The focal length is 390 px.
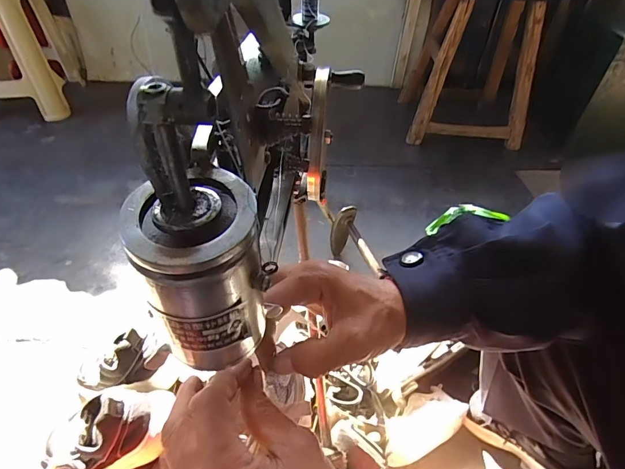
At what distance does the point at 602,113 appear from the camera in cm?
112.2

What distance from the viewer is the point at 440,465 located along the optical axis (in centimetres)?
65.3

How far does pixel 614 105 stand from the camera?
1098 mm

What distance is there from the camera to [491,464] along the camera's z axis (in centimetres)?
65.3

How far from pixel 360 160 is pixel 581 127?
655 mm

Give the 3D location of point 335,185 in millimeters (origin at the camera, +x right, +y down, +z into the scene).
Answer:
(72, -151, 1186)

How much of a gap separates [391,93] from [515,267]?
1472mm

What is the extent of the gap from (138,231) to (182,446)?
0.143m

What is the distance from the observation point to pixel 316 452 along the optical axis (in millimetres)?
230

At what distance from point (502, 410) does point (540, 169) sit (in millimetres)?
891

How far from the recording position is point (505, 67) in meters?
1.211

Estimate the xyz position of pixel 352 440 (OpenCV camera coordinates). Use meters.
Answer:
(0.062, 0.315, 0.609)

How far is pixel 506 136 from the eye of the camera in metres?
1.262

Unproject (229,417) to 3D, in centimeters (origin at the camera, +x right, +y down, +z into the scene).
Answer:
(-4.8, 10.5, 22.7)

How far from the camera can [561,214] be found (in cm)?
31.3

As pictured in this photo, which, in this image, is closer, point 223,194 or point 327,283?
point 223,194

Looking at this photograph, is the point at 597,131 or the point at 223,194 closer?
the point at 223,194

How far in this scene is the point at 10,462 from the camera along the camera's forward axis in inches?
24.37

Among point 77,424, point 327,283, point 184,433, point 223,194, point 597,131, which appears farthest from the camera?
point 597,131

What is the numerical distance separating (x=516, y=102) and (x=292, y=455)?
1.248 m

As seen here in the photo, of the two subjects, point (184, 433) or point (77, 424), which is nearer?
point (184, 433)

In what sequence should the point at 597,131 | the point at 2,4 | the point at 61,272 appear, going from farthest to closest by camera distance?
1. the point at 597,131
2. the point at 2,4
3. the point at 61,272

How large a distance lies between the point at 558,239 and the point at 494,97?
3.953 feet
